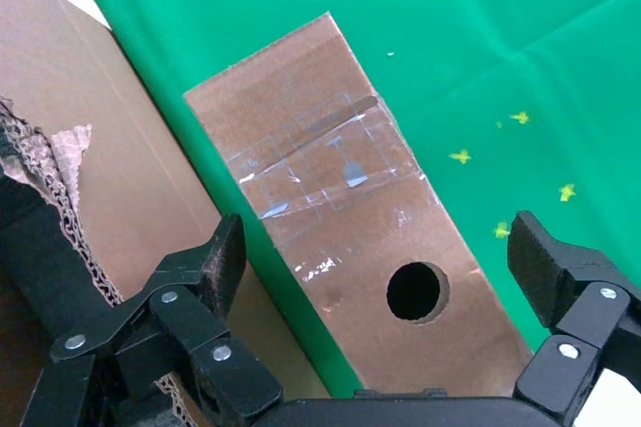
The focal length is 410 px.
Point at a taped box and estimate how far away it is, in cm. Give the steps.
Pixel: (291, 109)
Opposite edges: (295, 275), (433, 191)
Apparent size = √((433 - 295)² + (275 - 191)²) = 162 px
True size ≈ 5.6 cm
Depth = focal length × true size / apparent size = 410 × 5.6 / 162 = 14.2 cm
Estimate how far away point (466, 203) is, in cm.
38.1
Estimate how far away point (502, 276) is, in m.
0.39
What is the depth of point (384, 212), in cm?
14.4
